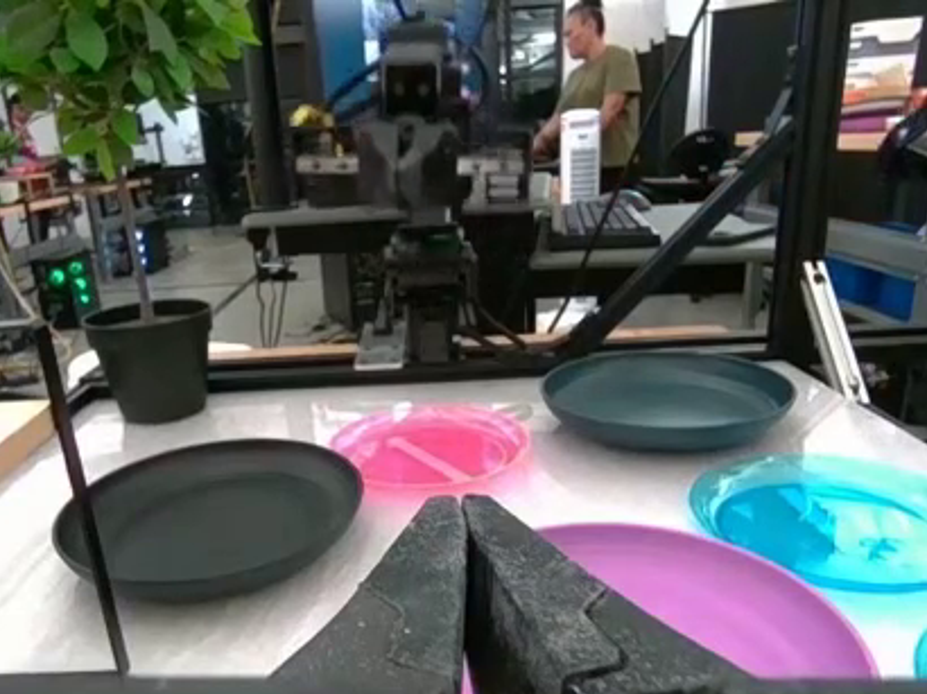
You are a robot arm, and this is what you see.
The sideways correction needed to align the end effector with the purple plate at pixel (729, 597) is 15 cm to the right.
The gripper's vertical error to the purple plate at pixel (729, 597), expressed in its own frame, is 15 cm down.
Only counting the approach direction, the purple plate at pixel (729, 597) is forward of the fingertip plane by 21 cm.
